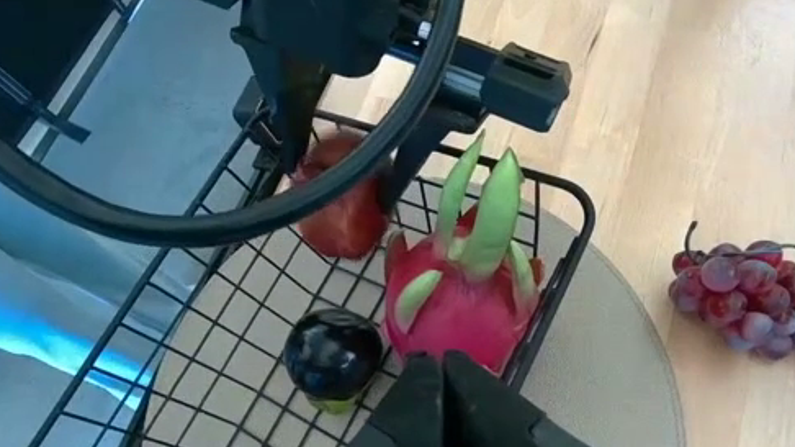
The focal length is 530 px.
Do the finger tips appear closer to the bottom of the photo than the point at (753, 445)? No.
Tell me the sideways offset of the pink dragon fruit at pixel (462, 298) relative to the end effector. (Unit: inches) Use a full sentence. In the left-right direction, the pink dragon fruit at pixel (462, 298) is displaced from the claw by 1.2 inches to the right.
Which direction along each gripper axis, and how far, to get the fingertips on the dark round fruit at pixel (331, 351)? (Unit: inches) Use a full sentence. The fingertips will meet the dark round fruit at pixel (331, 351) after a gripper-frame move of 1.7 inches to the left, 3.9 inches down and 7.9 inches forward.
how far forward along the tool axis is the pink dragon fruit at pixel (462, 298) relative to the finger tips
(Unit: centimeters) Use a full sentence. Ignoring sideways offset, the pink dragon fruit at pixel (462, 298) is ahead of the fingertips along the tool axis by 15.8 centimeters.
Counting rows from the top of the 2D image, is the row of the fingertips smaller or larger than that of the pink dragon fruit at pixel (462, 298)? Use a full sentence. The row number is larger for the fingertips.
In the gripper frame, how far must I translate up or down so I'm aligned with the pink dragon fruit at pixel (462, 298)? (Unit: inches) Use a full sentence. In the tool frame, the vertical correction needed to align with the pink dragon fruit at pixel (462, 298) is 1.8 inches down.
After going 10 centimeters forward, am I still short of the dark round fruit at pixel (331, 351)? Yes
